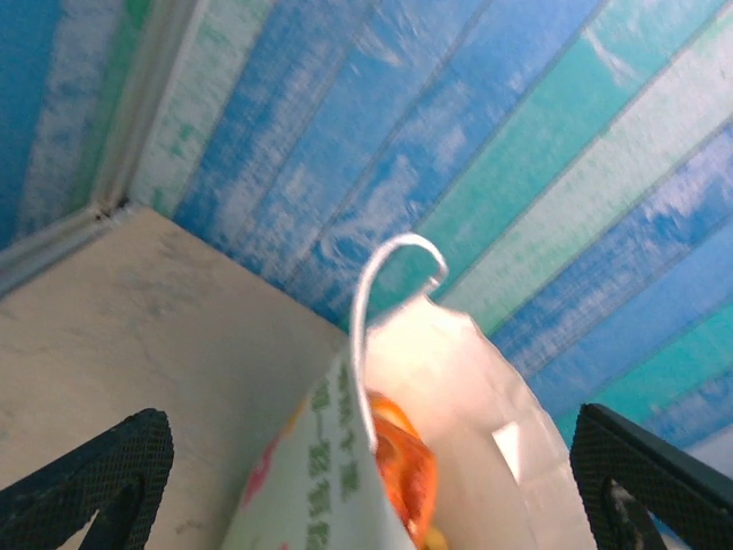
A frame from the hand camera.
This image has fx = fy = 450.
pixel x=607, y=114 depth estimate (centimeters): 49.4
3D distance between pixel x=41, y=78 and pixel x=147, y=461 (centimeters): 44.0
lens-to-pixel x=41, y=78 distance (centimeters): 38.7
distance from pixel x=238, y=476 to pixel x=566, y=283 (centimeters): 46.7
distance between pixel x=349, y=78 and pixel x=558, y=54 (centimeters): 22.9
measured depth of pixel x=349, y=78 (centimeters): 51.9
